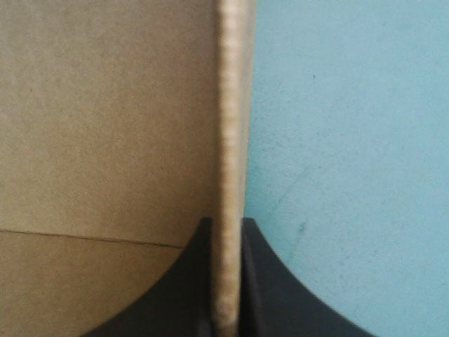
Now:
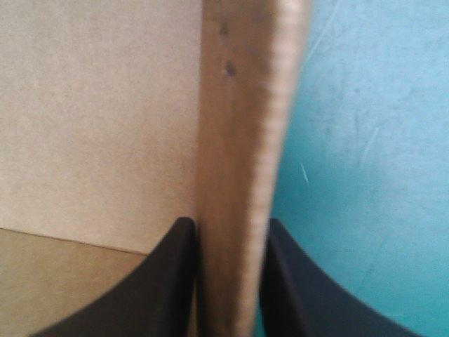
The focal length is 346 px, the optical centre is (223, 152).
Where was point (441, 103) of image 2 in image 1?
[266, 175]
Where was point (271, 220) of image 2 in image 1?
on the gripper
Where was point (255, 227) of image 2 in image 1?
moved
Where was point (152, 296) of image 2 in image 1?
on the gripper
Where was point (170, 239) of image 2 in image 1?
on the gripper
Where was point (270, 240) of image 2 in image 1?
on the gripper
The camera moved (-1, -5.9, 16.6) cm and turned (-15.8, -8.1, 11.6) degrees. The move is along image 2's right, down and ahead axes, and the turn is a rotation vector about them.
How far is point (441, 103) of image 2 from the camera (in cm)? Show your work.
In image 1: (266, 175)
Lens distortion: small
Corrected for the turn = (266, 175) rotated by (15.8, 8.1, -11.6) degrees = (313, 63)
Disparity in x = 313 - 441 = -128 px
Pixels from centre = 313 - 223 = 90 px
Depth = (focal length · move right - pixels from centre · move ahead) / disparity = (346 · (-1) - 90 · 16.6) / (-128) = (-346 - 1494) / (-128) = -1840 / (-128) = 14.4 cm
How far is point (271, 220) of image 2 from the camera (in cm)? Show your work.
In image 1: it moves with the camera, so can't triangulate
Estimated depth ≈ 11.8 cm
